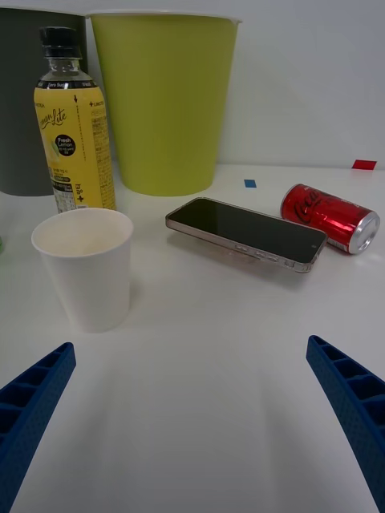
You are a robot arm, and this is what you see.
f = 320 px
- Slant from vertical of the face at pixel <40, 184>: 9°
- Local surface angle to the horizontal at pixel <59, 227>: 75°
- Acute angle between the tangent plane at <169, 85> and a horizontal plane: 82°
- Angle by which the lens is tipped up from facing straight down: 56°
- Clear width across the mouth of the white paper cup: 6.5 centimeters
